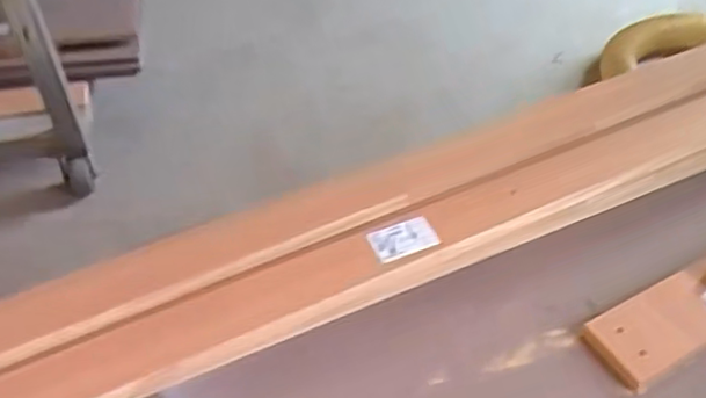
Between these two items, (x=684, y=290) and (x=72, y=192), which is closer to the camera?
(x=684, y=290)

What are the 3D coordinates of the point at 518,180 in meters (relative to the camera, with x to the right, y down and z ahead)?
(0.173, -0.019, 0.762)

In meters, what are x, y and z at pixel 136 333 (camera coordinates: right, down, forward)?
(-0.175, 0.112, 0.640)

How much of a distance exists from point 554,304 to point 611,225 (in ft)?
0.439

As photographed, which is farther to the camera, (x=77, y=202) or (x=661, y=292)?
(x=77, y=202)

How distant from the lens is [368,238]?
69.9 cm

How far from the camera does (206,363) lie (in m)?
0.648

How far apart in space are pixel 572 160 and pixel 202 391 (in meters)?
0.438

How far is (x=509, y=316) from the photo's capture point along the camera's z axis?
728 millimetres

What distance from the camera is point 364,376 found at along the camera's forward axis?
68.4 cm

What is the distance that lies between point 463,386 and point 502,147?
0.274 metres

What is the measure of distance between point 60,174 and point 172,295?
1245mm

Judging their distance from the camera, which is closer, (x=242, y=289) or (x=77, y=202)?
(x=242, y=289)

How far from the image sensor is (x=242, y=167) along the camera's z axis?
2.002m

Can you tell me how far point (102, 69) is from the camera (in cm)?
183.2

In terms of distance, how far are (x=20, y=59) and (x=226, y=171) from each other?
1.631 feet

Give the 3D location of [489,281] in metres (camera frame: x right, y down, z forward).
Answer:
(0.143, 0.086, 0.763)

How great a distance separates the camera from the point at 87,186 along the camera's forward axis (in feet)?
6.076

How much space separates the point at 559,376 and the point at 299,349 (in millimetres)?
245

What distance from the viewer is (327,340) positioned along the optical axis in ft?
2.344

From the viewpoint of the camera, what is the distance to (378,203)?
0.745 meters
